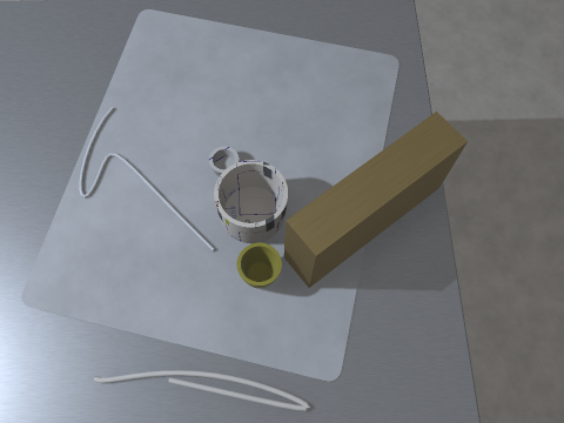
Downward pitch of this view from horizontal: 67 degrees
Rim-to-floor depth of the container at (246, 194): 53 millimetres
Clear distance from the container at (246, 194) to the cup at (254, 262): 12 millimetres
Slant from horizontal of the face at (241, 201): 0 degrees
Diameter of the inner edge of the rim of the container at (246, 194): 69 millimetres
